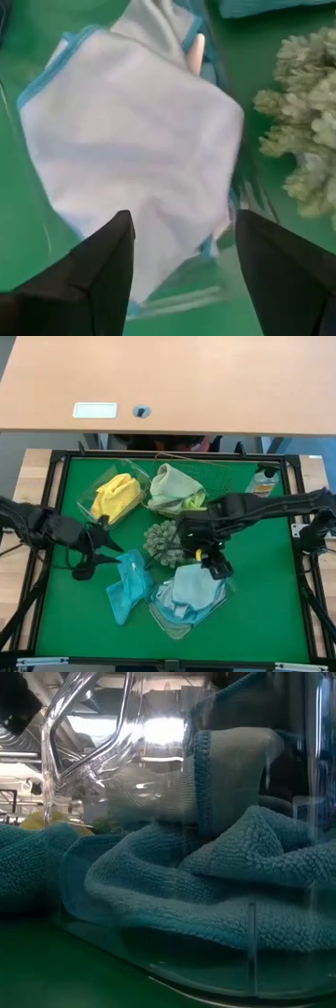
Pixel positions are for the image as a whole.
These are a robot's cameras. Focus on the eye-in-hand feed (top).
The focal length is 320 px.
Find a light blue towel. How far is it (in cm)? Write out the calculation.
Location: (133, 138)
Opposite edges: (82, 30), (198, 250)
Span in pixels = √((198 − 82)² + (250 − 30)²) = 249 px
True span ≈ 15.8 cm
Depth = focal length × true span / span in pixels = 320 × 15.8 / 249 = 20.3 cm
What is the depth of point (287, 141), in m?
0.202
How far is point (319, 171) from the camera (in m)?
0.186
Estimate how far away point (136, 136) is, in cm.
19.8
